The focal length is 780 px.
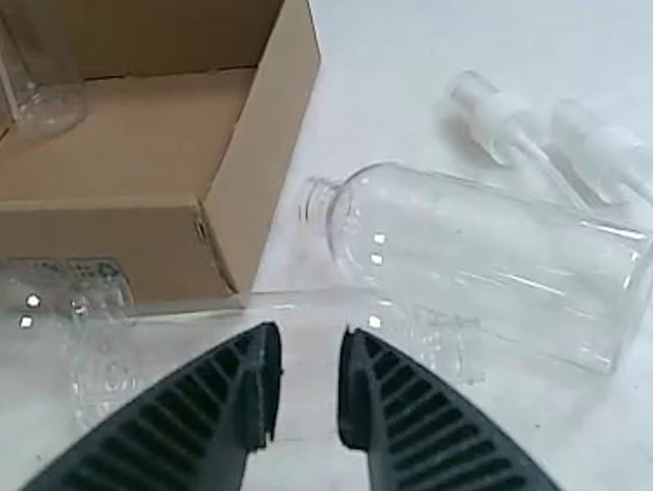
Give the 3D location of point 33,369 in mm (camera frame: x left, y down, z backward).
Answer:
(101, 43, -272)

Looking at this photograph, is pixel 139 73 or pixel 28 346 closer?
pixel 28 346

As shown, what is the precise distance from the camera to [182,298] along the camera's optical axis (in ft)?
0.92

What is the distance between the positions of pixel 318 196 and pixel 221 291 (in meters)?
0.06

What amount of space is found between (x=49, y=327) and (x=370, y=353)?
186 mm

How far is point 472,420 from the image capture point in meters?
0.11

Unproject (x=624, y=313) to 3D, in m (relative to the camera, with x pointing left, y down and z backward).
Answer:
(-0.089, 0.020, -0.233)

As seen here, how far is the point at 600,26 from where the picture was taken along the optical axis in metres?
0.38

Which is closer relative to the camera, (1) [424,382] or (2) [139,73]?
(1) [424,382]

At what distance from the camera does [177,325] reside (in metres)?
0.27

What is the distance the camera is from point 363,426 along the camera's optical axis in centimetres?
12.3

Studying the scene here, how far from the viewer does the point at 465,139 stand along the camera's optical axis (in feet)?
1.09

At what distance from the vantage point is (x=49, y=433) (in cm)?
25.2

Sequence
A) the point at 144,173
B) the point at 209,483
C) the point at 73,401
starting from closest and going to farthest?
the point at 209,483, the point at 73,401, the point at 144,173

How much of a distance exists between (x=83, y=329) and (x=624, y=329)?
0.594 ft

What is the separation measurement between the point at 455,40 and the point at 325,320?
0.20 m

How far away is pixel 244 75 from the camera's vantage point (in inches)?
15.64

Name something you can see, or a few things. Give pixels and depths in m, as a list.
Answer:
- cardboard box (263,135): 0.303 m
